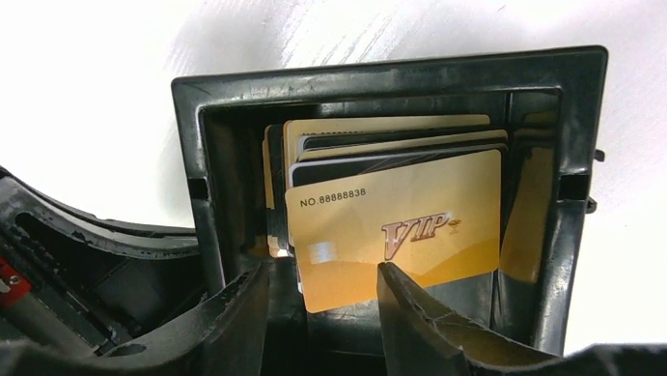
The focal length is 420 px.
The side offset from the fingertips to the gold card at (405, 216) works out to 3.2 cm to the right.
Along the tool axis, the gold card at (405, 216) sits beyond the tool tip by 2.0 cm.
